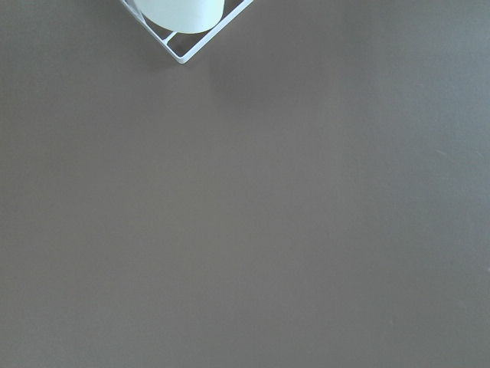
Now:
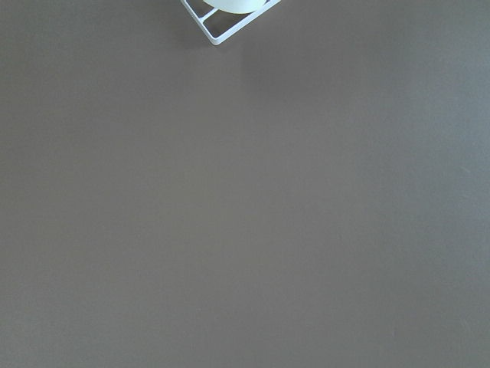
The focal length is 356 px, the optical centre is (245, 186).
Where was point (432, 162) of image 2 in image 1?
[408, 150]
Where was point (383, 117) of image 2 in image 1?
[355, 112]
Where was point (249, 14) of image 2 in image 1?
[209, 30]
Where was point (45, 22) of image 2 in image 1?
[14, 63]
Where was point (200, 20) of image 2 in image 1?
[164, 42]
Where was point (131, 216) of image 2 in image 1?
[120, 240]
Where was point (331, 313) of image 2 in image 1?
[328, 309]
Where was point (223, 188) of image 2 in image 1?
[207, 202]
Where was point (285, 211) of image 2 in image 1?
[270, 215]
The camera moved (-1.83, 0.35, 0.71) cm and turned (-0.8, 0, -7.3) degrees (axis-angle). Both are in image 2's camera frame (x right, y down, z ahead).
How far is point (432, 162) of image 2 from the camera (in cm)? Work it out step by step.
Same point in image 1: (408, 150)
Lens distortion: small
Without the rotation = (408, 150) rotated by (0.8, 0, 7.3) degrees = (412, 166)
Shift in x = 412 - 432 = -20 px
Pixels from centre = 412 - 245 = 167 px
Depth = (focal length * move right - pixels from centre * move ahead) / shift = (356 * (-1.83) - 167 * 0.71) / (-20) = (-651.48 - 118.57) / (-20) = -770.05 / (-20) = 38.5 cm
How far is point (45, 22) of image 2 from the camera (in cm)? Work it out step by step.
Same point in image 1: (14, 63)
Lens distortion: small
Without the rotation = (14, 63) rotated by (0.8, 0, 7.3) degrees = (31, 29)
Shift in x = 31 - 45 = -14 px
Pixels from centre = 31 - 245 = -214 px
Depth = (focal length * move right - pixels from centre * move ahead) / shift = (356 * (-1.83) - (-214) * 0.71) / (-14) = (-651.48 - (-151.94)) / (-14) = -499.54 / (-14) = 35.7 cm
